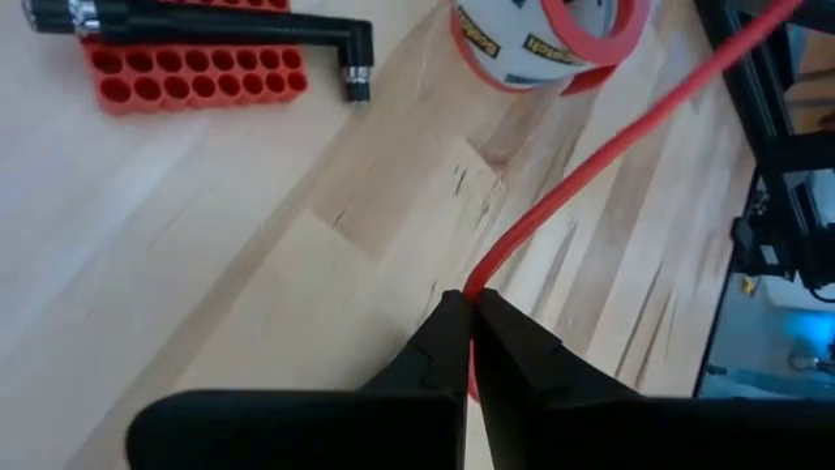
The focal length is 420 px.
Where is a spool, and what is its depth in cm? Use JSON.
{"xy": [535, 43], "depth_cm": 19.3}
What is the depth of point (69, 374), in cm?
12.8
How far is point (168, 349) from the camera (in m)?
0.143
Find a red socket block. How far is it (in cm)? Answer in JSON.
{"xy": [172, 77], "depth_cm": 13.0}
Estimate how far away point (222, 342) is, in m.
0.153
